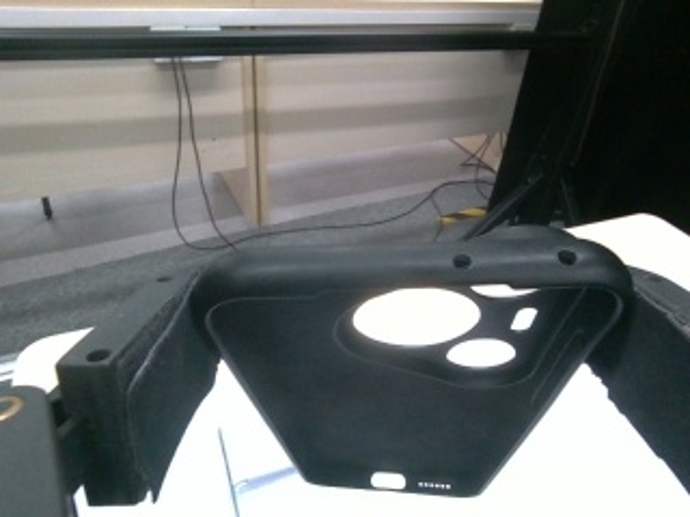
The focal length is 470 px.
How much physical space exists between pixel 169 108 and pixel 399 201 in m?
1.00

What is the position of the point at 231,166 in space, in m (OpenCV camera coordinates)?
(-0.365, -0.297, 1.518)

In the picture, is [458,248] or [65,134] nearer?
[458,248]

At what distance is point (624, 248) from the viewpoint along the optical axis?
0.59 meters

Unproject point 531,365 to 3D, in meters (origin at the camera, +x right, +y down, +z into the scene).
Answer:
(0.040, 0.023, 0.098)

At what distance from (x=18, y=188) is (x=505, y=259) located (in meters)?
1.51

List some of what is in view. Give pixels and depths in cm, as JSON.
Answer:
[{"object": "black phone case", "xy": [406, 414], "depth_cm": 11.6}]

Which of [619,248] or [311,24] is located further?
[311,24]

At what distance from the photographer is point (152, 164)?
139.6cm

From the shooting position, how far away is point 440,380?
0.10 m

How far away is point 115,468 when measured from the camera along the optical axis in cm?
6.7

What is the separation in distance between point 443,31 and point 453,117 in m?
0.75

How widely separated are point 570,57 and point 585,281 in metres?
1.51

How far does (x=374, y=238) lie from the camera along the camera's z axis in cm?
176.4

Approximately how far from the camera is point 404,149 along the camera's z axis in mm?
2359

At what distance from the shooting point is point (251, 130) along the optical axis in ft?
4.83

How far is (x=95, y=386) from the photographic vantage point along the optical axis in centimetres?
6.2

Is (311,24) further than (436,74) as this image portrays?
No
